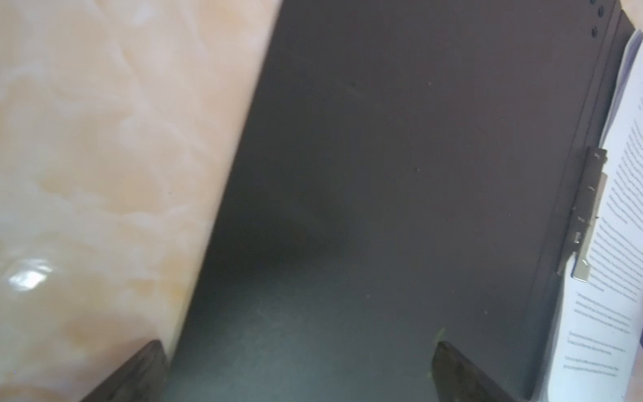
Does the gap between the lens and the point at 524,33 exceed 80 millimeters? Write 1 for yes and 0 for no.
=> 1
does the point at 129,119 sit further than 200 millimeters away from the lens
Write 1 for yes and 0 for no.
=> 0
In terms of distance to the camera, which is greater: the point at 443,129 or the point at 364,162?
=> The point at 443,129
